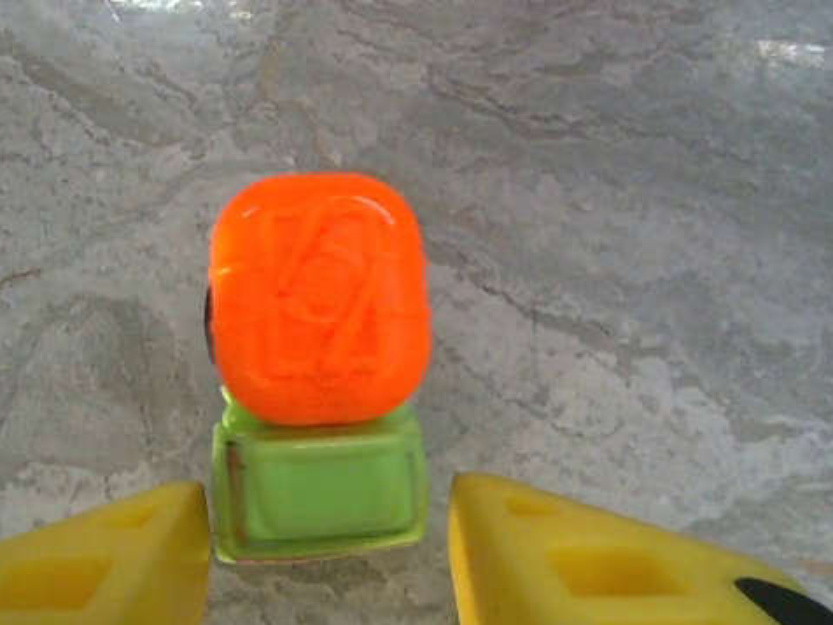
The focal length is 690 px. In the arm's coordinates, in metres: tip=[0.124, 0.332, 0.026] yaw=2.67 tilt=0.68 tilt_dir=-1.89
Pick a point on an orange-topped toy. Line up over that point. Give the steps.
Orange-topped toy: pixel (322, 338)
Where the gripper would land: (330, 511)
Offset right in the image ≈ 0.002 m
Offset up in the image ≈ 0.021 m
Image right, in the arm's axes = (cos(yaw), sin(yaw)) = (cos(2.67), sin(2.67)) = (-0.891, 0.454)
Image up, in the arm's axes = (-sin(yaw), cos(yaw)) = (-0.454, -0.891)
Move = offset right × image right + offset up × image up = 0.002 × (-0.891, 0.454) + 0.021 × (-0.454, -0.891) = (-0.011, -0.018) m
New position = tip + move = (0.124, 0.332) + (-0.011, -0.018) = (0.113, 0.314) m
Distance to move = √((-0.011)² + (-0.018)²) = 0.021 m
Already lined up (within 0.02 m)? 0.021 ≥ 0.02, so no
